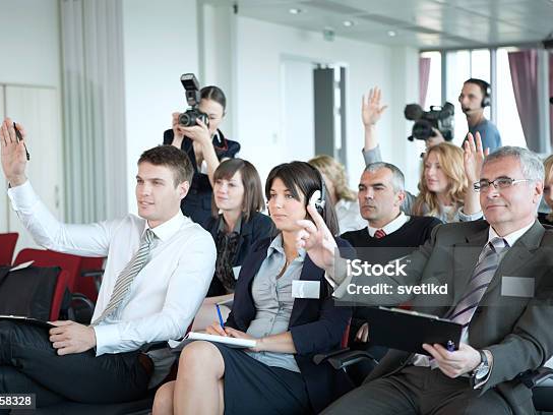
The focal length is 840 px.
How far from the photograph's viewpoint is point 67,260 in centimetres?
475

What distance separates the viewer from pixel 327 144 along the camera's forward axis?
14045 mm

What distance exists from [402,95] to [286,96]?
3.18 meters

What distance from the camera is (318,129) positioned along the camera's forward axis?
46.0 feet

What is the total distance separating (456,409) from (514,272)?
506 millimetres

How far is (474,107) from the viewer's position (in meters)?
6.14

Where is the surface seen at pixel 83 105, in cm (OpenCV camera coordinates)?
(-194, -103, 841)

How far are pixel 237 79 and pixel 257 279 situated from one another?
24.0ft

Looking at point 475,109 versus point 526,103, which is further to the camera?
point 526,103

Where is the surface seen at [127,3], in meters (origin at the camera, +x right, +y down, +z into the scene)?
(-1.46, -2.00, 8.21)

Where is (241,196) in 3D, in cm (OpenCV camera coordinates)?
(-19, -6, 461)

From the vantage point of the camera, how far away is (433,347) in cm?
251

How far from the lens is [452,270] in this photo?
9.99ft

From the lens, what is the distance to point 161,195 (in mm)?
3648

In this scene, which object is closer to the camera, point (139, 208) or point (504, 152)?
point (504, 152)

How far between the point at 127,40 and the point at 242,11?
9.88 ft

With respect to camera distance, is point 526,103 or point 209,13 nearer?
point 209,13

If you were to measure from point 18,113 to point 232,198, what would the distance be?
435 centimetres

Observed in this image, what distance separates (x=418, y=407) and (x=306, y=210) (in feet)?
3.01

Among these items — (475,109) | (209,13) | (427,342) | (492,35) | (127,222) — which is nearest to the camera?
(427,342)

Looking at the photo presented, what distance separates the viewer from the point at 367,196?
4.35 metres

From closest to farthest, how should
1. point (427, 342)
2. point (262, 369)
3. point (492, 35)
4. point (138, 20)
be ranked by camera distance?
point (427, 342)
point (262, 369)
point (138, 20)
point (492, 35)

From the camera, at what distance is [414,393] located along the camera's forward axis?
9.56 feet
